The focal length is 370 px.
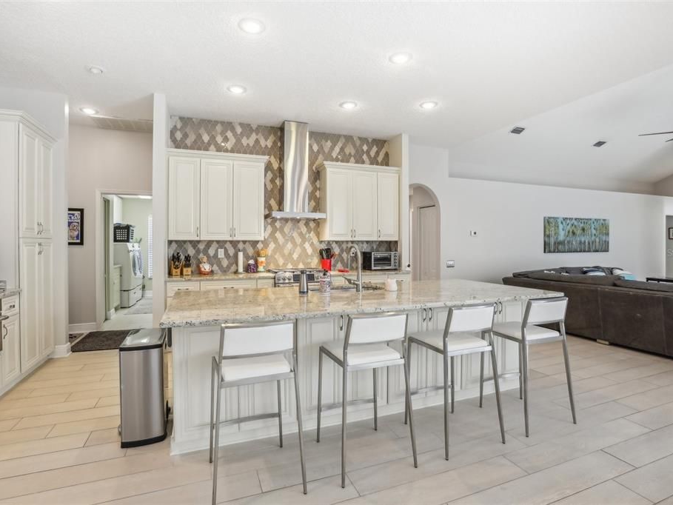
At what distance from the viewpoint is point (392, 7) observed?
258 centimetres

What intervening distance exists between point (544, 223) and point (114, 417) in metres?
8.22

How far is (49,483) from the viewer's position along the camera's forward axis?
1987 mm

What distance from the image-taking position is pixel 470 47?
3106 mm

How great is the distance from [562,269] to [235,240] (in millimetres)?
6200

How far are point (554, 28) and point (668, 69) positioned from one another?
383 cm

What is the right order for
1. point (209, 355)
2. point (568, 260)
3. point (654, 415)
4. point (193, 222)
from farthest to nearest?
point (568, 260)
point (193, 222)
point (654, 415)
point (209, 355)

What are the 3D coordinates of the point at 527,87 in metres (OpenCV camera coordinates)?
(2.01, -1.74, 3.89)

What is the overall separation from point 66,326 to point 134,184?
2.21m

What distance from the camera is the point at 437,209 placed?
6.70 metres

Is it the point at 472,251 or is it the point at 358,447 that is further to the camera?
the point at 472,251

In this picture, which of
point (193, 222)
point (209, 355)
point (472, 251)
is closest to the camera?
point (209, 355)

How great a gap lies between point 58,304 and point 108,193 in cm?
195

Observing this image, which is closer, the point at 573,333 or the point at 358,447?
the point at 358,447

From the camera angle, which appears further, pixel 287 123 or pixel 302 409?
pixel 287 123

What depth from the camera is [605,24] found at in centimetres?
278

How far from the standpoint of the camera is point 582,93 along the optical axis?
4002 mm

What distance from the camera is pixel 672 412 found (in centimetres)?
290

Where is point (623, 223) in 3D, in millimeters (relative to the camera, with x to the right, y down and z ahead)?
(6998, -715, 9068)

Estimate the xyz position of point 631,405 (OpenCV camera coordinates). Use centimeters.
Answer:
(240, 124, 302)

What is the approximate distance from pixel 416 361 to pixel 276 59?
113 inches

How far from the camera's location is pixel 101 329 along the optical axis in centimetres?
539

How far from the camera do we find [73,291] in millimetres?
5216
